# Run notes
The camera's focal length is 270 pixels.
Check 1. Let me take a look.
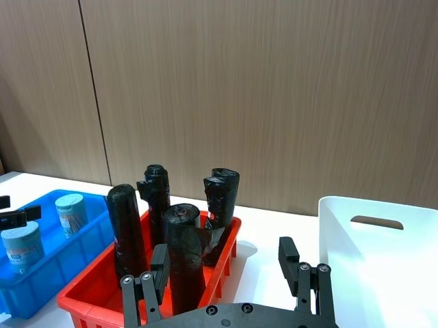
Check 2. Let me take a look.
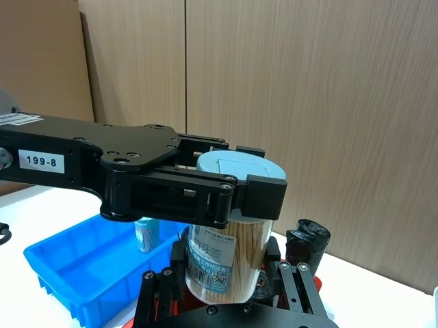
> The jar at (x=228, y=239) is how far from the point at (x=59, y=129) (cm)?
That's roughly 9.7 centimetres.
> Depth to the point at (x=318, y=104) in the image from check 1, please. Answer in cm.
The depth is 52.3 centimetres.
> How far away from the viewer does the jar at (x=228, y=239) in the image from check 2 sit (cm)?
The depth is 12.5 centimetres.
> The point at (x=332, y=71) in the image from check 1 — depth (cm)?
49.6 centimetres from the camera.
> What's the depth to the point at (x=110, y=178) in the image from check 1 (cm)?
Estimated at 75.7 centimetres.
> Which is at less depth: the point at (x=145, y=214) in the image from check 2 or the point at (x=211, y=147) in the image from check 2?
Looks like the point at (x=145, y=214) in the image from check 2.
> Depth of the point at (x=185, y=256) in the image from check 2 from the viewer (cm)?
Around 14.7 centimetres.
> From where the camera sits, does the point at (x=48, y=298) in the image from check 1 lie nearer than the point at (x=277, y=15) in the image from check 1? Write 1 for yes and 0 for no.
1
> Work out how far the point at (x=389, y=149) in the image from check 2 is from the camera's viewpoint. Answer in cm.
44.6 centimetres from the camera.
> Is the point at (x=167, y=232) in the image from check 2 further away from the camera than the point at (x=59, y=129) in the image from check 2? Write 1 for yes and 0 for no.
1
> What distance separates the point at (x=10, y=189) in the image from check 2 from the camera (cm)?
Estimated at 75.3 centimetres.
